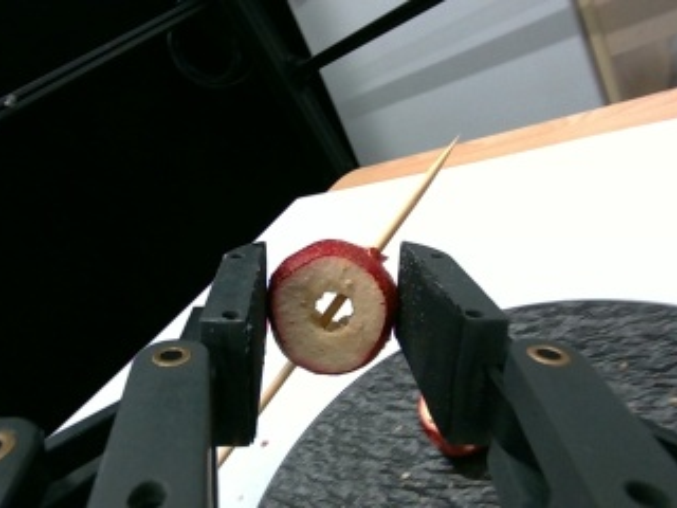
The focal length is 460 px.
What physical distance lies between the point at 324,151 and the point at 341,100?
1.030 ft

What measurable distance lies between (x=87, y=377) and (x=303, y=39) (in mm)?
1132

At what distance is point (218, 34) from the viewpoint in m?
1.362

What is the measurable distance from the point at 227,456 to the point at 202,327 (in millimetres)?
209

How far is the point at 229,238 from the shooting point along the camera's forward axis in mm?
1402

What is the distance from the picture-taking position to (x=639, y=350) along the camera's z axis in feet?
0.567

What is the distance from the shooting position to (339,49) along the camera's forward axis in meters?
1.253

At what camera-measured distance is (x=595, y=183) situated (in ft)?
0.988

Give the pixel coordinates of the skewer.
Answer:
[417, 191]

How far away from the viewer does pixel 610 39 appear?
1235mm

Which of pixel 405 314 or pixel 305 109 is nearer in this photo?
pixel 405 314

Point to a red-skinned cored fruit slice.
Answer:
(333, 307)

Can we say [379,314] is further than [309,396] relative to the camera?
No

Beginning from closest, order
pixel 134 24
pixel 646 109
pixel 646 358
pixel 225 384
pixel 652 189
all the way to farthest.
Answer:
pixel 225 384 < pixel 646 358 < pixel 652 189 < pixel 646 109 < pixel 134 24

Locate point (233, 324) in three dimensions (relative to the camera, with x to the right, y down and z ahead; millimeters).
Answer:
(-17, 11, 71)

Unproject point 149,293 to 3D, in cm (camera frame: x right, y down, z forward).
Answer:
(-52.5, 10.8, 123.0)

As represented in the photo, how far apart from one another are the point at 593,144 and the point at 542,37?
3.696 ft

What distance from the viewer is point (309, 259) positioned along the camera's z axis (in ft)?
0.298

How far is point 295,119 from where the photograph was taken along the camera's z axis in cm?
142.7
